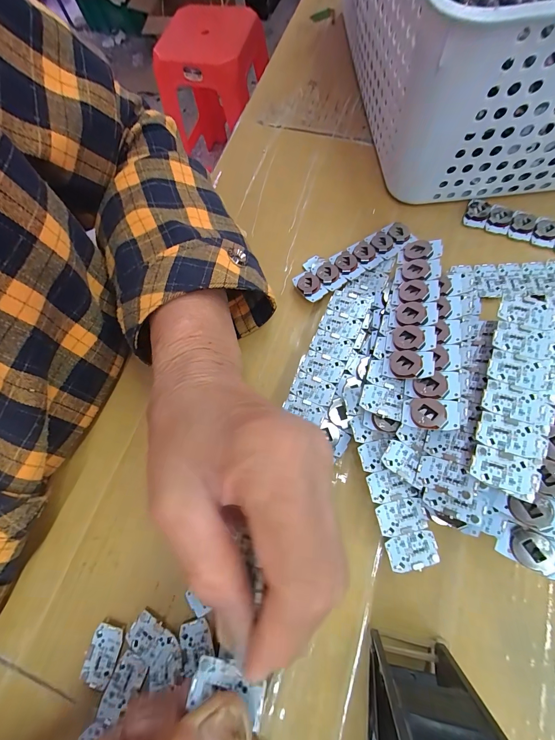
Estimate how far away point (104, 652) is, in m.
0.177
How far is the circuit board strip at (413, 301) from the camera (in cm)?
20.4
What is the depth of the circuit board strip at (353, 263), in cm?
24.7
